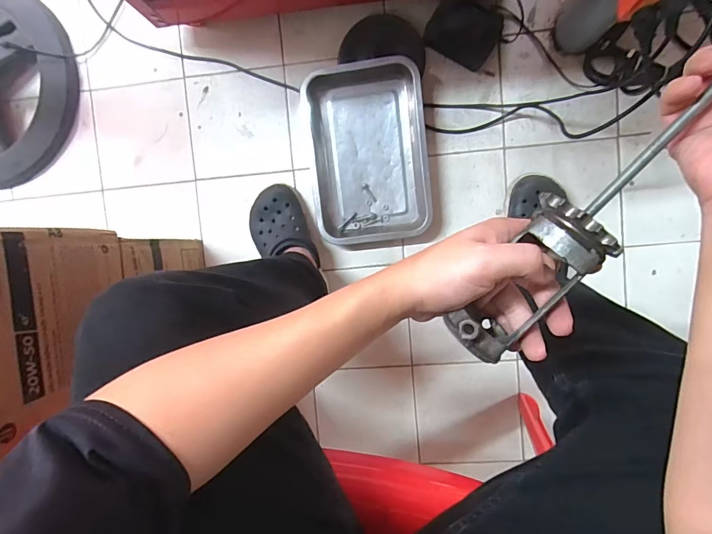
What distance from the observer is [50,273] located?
0.451m

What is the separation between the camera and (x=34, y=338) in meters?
0.426

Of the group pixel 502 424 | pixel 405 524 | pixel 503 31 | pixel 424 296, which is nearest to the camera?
pixel 424 296

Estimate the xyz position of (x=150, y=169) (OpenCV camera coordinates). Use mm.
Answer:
(-423, -200, 828)

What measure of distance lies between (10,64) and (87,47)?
14.0 centimetres

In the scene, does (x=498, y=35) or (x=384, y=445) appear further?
(x=384, y=445)

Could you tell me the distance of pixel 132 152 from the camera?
32.74 inches

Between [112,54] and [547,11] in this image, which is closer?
[547,11]

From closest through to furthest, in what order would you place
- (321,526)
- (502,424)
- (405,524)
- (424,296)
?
1. (424,296)
2. (321,526)
3. (405,524)
4. (502,424)

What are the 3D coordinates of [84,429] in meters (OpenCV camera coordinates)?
(-0.146, 0.087, 0.217)

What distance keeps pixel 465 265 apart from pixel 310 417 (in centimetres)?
66.8

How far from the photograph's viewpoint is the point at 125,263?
1.917 ft

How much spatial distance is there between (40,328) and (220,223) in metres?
0.418

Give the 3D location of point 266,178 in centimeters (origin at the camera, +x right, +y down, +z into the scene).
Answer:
(-17.8, -17.6, 80.2)

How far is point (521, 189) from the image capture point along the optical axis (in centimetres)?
71.3

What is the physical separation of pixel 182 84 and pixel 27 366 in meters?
0.610

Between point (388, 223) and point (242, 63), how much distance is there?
43.0 centimetres

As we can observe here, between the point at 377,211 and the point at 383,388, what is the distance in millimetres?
354

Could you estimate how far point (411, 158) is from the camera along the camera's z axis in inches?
29.97

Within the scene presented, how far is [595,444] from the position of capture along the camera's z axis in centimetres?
32.8

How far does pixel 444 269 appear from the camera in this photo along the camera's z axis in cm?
25.2

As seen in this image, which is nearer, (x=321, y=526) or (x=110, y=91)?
(x=321, y=526)

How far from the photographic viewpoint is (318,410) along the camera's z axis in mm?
820
